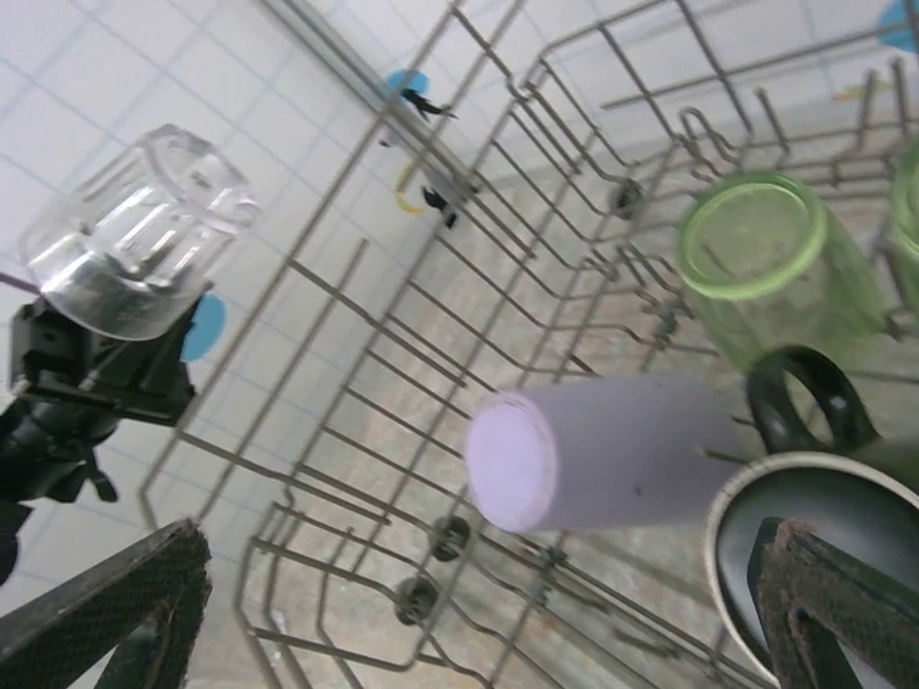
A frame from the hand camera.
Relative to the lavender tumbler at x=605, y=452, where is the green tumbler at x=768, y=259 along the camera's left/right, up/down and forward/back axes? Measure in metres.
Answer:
0.071 m right; 0.082 m up; 0.002 m forward.
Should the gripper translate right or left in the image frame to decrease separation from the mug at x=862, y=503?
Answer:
Right.
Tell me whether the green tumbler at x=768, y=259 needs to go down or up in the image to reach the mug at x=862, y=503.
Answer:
Down.
